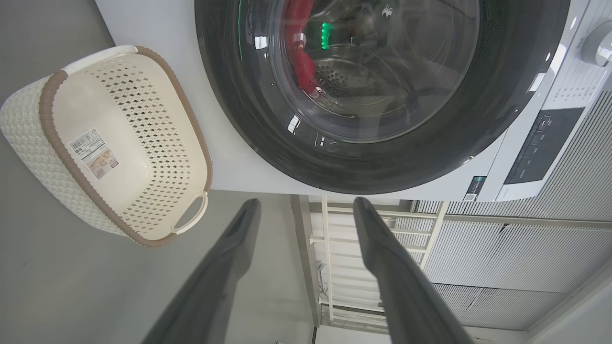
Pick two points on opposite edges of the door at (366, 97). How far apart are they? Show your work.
Real span ≈ 46.6 cm
Opposite edges: (216, 97), (531, 97)
Span in the image = 531 - 216 = 315 px
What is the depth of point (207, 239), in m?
0.77
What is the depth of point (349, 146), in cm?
43.1
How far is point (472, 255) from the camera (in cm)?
170.4
